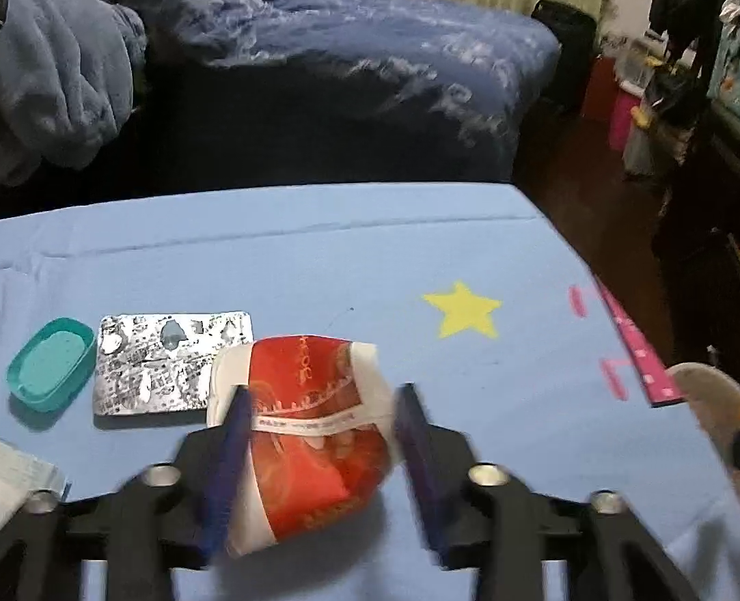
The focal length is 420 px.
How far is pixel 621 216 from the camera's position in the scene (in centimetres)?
148.0

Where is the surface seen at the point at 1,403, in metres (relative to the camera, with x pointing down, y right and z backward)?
(0.056, -0.186, -0.147)

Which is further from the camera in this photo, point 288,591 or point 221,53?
point 221,53

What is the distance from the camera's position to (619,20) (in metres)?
1.981

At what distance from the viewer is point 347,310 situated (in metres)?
0.231

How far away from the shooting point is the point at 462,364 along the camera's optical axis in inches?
8.41

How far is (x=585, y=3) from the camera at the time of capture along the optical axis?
6.667ft

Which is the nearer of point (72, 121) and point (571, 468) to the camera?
point (571, 468)

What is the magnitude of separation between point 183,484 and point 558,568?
15.6 centimetres

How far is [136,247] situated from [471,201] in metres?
0.262

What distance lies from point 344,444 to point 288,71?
0.579 metres

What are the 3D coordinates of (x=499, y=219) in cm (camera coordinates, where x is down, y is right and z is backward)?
(-6.4, 10.6, -32.4)

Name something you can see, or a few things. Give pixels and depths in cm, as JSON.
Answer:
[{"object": "blue table cloth", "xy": [261, 263], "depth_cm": 25.1}, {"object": "teal oval lid", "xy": [50, 371], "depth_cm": 15.9}, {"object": "silver blister pack", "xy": [172, 359], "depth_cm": 17.9}, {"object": "bed", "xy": [329, 45], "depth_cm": 53.7}]

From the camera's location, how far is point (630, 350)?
0.772ft

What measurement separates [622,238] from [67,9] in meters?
1.714

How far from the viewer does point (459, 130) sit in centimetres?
50.4

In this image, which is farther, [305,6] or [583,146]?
[583,146]

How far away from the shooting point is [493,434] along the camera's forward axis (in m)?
0.185
